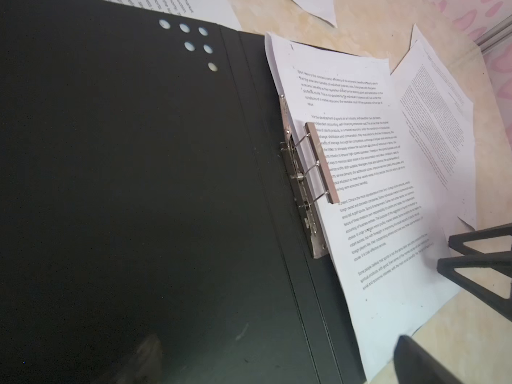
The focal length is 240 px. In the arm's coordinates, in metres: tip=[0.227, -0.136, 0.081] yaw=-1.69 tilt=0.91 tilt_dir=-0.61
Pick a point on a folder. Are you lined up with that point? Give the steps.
Folder: pixel (125, 220)
Where the gripper would land if lowered vertically: (213, 329)
Error right in the image ≈ -0.056 m
Error up in the image ≈ 0.059 m
Image right, in the arm's axes = (cos(yaw), sin(yaw)) = (cos(-1.69), sin(-1.69)) = (-0.119, -0.993)
Image up, in the arm's axes = (-sin(yaw), cos(yaw)) = (0.993, -0.119)
Move = error right × image right + error up × image up = -0.056 × (-0.119, -0.993) + 0.059 × (0.993, -0.119) = (0.065, 0.049) m
Target = tip + move = (0.227, -0.136) + (0.065, 0.049) = (0.292, -0.087) m
Length of the move = √(0.065² + 0.049²) = 0.081 m
Lined up (within 0.02 m)? 0.081 ≥ 0.02, so no
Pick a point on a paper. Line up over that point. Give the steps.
Paper: pixel (384, 236)
Where the gripper would land if lowered vertically: (213, 329)
Error right in the image ≈ 0.180 m
Error up in the image ≈ 0.072 m
Image right, in the arm's axes = (cos(yaw), sin(yaw)) = (cos(-1.69), sin(-1.69)) = (-0.119, -0.993)
Image up, in the arm's axes = (-sin(yaw), cos(yaw)) = (0.993, -0.119)
Move = error right × image right + error up × image up = 0.180 × (-0.119, -0.993) + 0.072 × (0.993, -0.119) = (0.050, -0.187) m
Target = tip + move = (0.227, -0.136) + (0.050, -0.187) = (0.277, -0.323) m
Length of the move = √(0.050² + (-0.187)²) = 0.194 m
Already lined up (within 0.02 m)? 0.194 ≥ 0.02, so no
